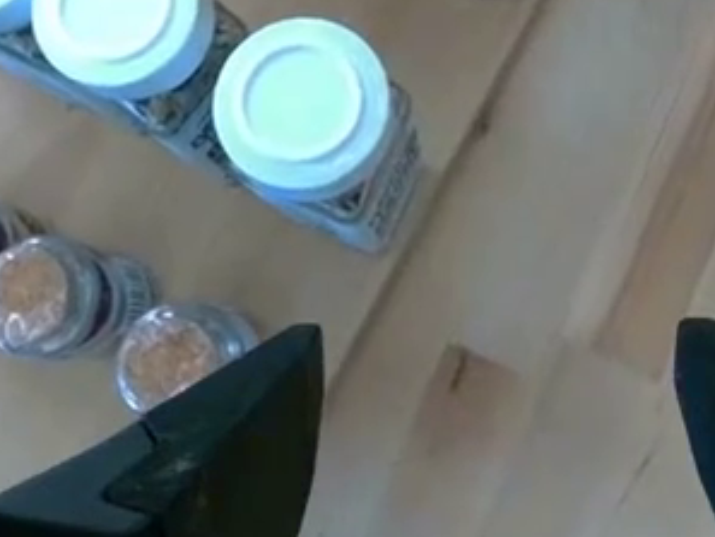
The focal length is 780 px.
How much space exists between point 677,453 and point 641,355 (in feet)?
0.140

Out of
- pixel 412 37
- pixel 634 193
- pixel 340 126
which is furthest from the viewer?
pixel 634 193

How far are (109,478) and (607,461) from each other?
29.2cm

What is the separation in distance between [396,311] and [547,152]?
0.097 m

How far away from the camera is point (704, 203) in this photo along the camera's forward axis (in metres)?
0.327

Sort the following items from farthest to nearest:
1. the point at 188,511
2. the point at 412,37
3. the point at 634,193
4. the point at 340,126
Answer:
the point at 634,193, the point at 412,37, the point at 340,126, the point at 188,511

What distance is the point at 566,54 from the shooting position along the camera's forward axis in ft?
1.121

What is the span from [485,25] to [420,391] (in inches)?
6.09

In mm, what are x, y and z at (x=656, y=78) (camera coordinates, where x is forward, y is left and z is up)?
(335, -134, 85)

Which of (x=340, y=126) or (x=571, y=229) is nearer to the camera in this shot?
(x=340, y=126)

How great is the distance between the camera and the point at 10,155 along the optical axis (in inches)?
12.68

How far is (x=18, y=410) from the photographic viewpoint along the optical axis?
31.1 cm

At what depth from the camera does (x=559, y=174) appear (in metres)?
0.337

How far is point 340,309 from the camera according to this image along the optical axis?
0.980 feet

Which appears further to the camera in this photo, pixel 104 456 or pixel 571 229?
pixel 571 229

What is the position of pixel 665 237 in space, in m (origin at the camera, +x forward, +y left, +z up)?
(0.328, -0.134, 0.014)

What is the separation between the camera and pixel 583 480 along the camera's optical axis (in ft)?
1.062

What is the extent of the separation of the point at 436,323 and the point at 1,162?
0.623ft

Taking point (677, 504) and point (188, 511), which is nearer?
point (188, 511)

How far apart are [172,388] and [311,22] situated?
118 mm

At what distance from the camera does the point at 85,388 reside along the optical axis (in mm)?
309

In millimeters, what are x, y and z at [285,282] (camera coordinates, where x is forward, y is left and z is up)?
(302, 27, -5)

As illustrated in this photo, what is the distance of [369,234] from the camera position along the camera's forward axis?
10.16 inches
